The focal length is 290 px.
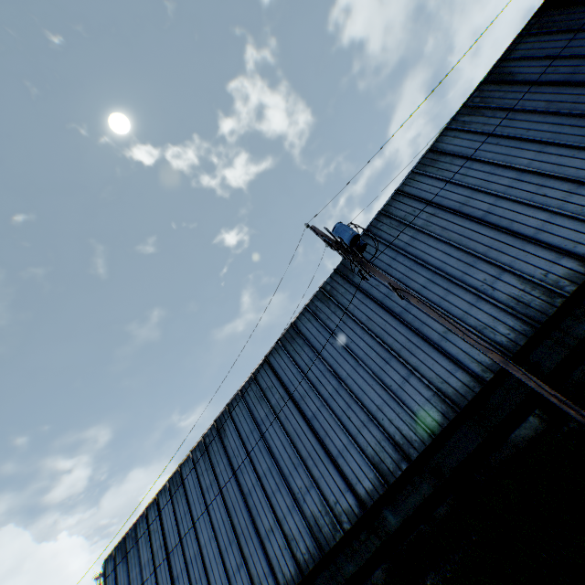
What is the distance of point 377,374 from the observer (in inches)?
554

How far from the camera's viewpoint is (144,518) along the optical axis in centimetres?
2072

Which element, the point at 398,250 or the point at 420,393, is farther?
the point at 398,250

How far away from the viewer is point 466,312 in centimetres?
1263

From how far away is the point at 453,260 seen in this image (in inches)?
540

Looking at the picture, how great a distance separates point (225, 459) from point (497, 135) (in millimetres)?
23371

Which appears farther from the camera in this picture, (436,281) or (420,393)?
(436,281)

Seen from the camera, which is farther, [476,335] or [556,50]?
[556,50]

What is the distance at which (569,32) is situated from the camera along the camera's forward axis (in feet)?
46.3

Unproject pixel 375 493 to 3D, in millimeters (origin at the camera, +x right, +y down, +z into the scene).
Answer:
(3500, 8488, 12375)

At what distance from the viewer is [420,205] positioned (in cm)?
1584

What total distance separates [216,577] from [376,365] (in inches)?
563

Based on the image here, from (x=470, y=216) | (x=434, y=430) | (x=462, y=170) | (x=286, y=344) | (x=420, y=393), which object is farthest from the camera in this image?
(x=286, y=344)

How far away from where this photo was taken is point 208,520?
17.1m

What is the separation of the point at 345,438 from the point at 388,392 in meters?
3.09

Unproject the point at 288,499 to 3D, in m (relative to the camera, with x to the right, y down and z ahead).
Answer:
(-0.21, 10.37, 14.65)

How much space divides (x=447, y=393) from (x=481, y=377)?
142cm

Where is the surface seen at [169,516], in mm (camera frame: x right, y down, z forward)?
(-8111, 14804, 19297)

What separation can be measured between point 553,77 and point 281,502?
2456 centimetres

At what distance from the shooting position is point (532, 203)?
12430 mm

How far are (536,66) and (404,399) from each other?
17.6 meters

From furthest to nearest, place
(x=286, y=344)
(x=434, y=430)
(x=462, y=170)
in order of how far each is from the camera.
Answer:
(x=286, y=344) → (x=462, y=170) → (x=434, y=430)

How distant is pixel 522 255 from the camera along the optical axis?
12094mm
